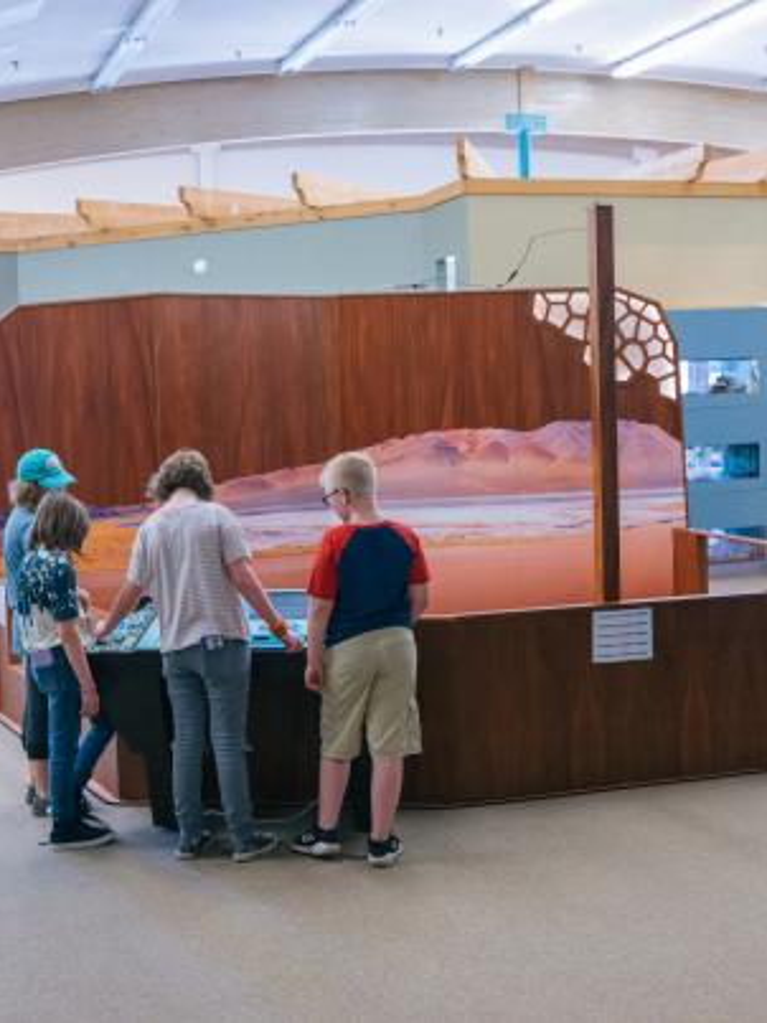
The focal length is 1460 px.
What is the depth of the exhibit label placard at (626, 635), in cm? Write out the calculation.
Opposite edges: (590, 635), (654, 635)
Actual span ≈ 25.8 cm
Apparent span = 654 − 590 = 64 px
Depth = focal length × actual span ÷ apparent span = 1460 × 25.8 ÷ 64 = 588.6 cm
